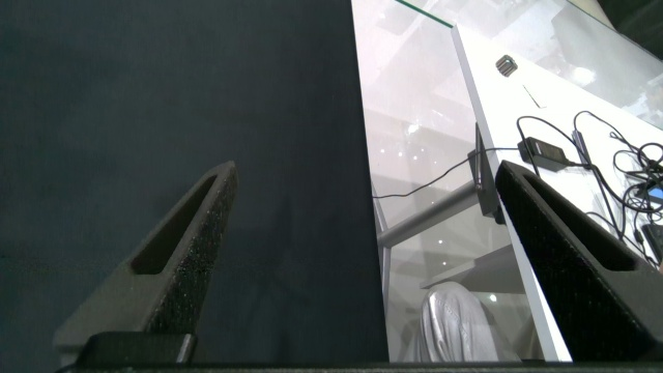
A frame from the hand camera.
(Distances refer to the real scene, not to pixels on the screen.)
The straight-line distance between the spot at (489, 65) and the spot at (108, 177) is 85 centimeters.
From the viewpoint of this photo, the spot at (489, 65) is 85 centimeters away.
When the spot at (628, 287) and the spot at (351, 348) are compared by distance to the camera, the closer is the spot at (628, 287).
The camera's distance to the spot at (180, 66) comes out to 43 centimeters.
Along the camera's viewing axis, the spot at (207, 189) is 11 centimeters out.
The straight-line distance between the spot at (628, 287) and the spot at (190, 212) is 11 centimeters.
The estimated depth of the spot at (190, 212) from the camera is 9 centimeters.
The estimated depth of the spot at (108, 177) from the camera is 33 centimeters.
